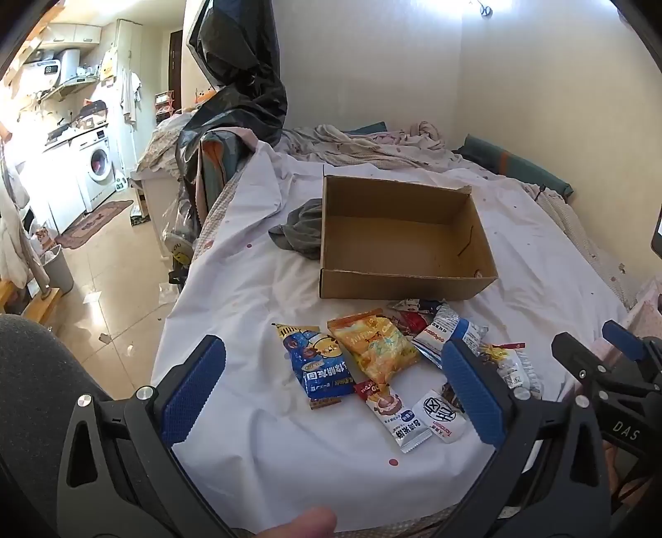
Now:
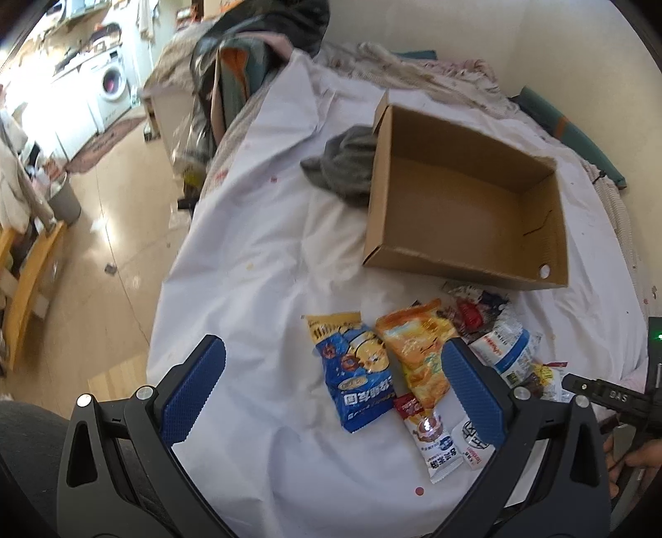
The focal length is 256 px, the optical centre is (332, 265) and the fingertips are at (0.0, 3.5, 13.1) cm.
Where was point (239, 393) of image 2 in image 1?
[226, 385]
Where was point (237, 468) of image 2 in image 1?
[220, 432]
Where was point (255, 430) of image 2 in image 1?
[238, 405]
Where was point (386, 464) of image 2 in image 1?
[356, 438]
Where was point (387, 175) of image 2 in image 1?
[324, 221]
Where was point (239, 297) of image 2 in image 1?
[226, 324]
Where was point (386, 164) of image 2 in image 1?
[324, 215]
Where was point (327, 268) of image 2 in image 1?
[293, 301]
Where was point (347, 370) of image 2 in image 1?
[308, 357]
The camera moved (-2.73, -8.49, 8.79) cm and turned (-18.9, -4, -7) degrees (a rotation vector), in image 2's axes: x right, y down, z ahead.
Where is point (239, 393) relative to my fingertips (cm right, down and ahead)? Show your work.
Match in image 1: (226, 385)
Lens distortion: noticeable, but triangulation still works here
Without the rotation = (226, 385) rotated by (18.9, 4, 7) degrees = (247, 280)
Parallax in y = 280 - 393 = -113 px
Pixels from centre = 280 - 265 = 15 px
Depth = (focal length * move down - pixels from centre * move ahead) / parallax = (256 * (-8.49) - 15 * 8.79) / (-113) = (-2173.44 - 131.85) / (-113) = -2305.29 / (-113) = 20.4 cm
Right of the camera ≈ -8.6 cm
Down from the camera ≈ 11.9 cm
From the fingertips = (right, down, depth) - fingertips = (-8.6, 11.9, 20.4) - (0.0, 3.5, 13.1) = (-8.6, 8.4, 7.3) cm
Would the fingertips close on that exact spot? no
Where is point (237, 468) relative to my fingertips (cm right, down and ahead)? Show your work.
Match in image 1: (220, 432)
Lens distortion: too large to triangulate
Depth ≈ 15.0 cm
Right of the camera ≈ -7.8 cm
Down from the camera ≈ 16.8 cm
From the fingertips = (right, down, depth) - fingertips = (-7.8, 16.8, 15.0) - (0.0, 3.5, 13.1) = (-7.8, 13.3, 1.9) cm
Would the fingertips close on that exact spot? no
